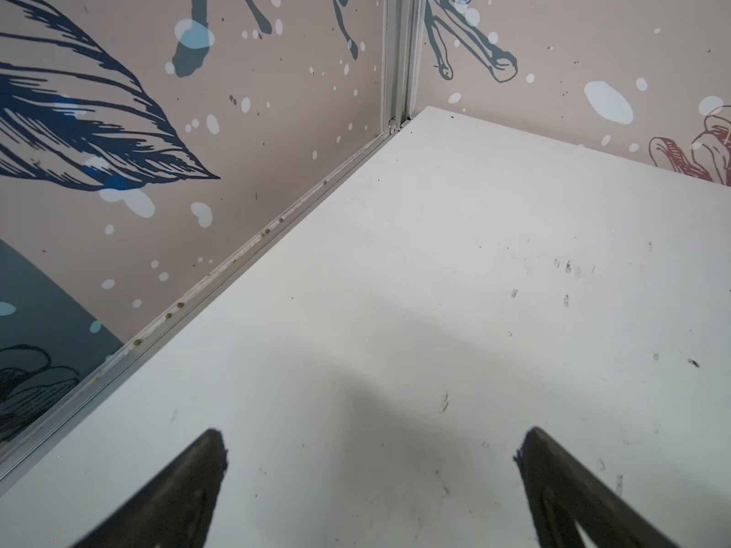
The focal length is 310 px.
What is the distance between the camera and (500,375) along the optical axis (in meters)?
0.207

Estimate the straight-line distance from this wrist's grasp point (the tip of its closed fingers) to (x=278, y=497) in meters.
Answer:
0.108

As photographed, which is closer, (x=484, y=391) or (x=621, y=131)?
(x=484, y=391)

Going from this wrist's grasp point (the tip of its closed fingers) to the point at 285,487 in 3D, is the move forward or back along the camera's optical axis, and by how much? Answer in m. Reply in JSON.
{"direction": "forward", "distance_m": 0.075}

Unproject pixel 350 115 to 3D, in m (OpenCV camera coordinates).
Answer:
(-0.021, -0.206, 0.423)

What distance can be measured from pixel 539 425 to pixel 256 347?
19.2cm

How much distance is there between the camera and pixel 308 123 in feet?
1.190

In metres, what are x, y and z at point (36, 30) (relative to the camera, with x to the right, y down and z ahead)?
(-0.177, -0.123, 0.166)

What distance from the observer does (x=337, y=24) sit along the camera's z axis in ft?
1.117

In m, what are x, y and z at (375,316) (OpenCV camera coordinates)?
(0.008, 0.030, 0.238)

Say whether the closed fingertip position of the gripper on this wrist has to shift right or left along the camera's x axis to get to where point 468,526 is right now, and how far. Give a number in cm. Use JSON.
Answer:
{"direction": "right", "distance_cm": 5.2}

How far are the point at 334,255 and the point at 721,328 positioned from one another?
30.3 cm

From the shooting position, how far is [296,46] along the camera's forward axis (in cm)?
30.6

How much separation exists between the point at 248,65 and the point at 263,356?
0.239m

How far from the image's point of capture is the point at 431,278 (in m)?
0.259

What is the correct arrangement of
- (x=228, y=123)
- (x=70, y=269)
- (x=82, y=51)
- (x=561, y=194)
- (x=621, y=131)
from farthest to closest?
(x=621, y=131), (x=561, y=194), (x=228, y=123), (x=70, y=269), (x=82, y=51)

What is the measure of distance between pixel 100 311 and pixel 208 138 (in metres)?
0.159

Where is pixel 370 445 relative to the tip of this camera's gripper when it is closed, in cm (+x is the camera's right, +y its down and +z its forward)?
(0.1, 4.6, 8.7)

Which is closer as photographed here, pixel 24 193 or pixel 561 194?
pixel 24 193

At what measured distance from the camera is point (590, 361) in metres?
0.212

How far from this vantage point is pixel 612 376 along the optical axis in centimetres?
20.6

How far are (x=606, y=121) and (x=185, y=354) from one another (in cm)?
50.6

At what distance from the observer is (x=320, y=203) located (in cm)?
34.6

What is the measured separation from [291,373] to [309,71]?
0.975 ft

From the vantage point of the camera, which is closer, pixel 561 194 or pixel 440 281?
pixel 440 281

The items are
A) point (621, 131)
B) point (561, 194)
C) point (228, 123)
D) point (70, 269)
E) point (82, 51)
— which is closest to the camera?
point (82, 51)

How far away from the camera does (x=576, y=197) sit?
324mm
